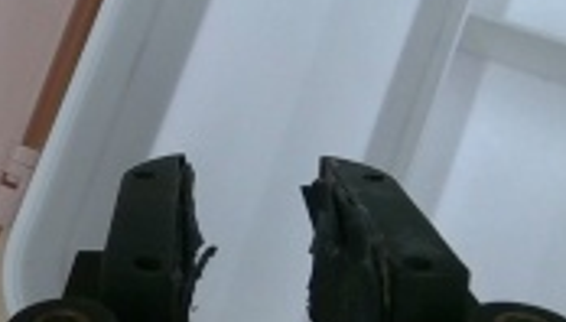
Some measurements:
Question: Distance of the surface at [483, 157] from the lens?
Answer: From the viewpoint of this photo, the surface at [483, 157] is 0.188 m away.

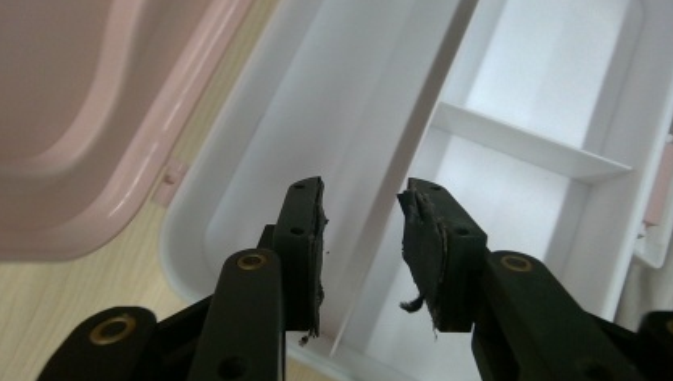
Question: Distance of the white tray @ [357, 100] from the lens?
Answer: From the viewpoint of this photo, the white tray @ [357, 100] is 0.171 m away.

